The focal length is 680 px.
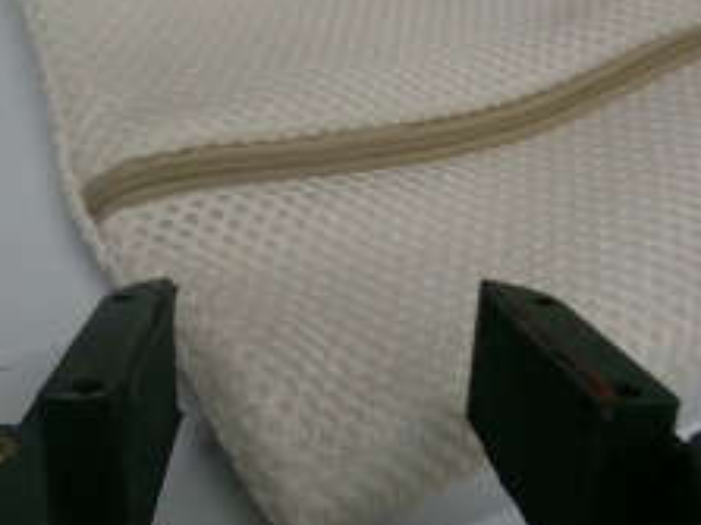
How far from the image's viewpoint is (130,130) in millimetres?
139

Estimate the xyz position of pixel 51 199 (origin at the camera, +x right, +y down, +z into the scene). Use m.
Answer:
(-0.064, -0.014, 0.140)

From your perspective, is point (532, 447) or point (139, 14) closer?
point (532, 447)

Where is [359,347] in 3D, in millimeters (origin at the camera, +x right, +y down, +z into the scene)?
(1, 14, 115)

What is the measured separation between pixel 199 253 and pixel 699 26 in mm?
158

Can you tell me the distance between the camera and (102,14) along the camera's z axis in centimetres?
16.5

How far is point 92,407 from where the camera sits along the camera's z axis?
0.06 m

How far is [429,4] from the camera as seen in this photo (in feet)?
0.64

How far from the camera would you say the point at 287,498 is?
9.8 cm

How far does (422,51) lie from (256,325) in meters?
0.10

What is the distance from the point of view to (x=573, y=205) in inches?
6.10

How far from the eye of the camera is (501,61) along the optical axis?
18.1 centimetres

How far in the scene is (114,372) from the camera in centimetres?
6.9

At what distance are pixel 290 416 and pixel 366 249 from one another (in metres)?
0.04

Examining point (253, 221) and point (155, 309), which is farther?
point (253, 221)

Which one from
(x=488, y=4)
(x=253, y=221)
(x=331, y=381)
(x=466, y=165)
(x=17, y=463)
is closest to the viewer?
(x=17, y=463)

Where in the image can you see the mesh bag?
[473,155]
